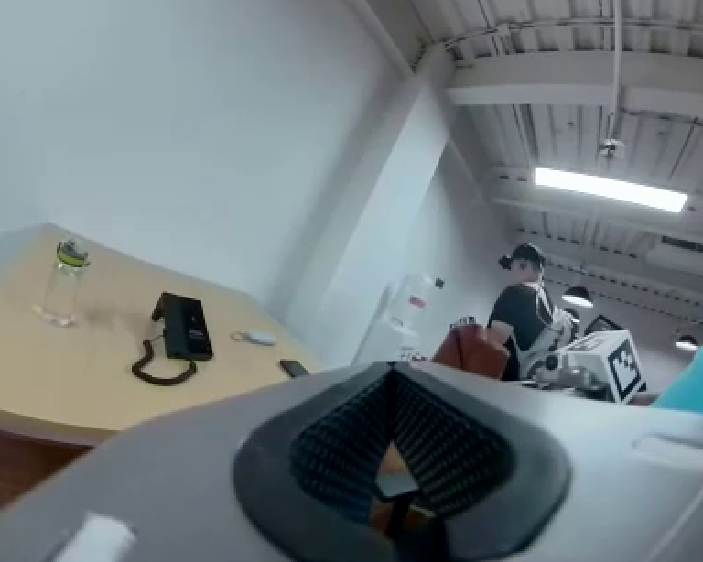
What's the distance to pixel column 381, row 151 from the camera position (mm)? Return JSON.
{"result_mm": 1583}
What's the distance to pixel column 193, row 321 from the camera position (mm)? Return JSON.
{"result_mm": 696}
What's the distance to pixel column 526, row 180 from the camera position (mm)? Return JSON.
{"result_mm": 2843}
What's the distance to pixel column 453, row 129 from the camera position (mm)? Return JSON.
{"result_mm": 2160}
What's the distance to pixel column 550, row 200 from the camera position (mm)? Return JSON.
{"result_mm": 2708}
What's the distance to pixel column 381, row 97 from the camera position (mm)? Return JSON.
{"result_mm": 1608}
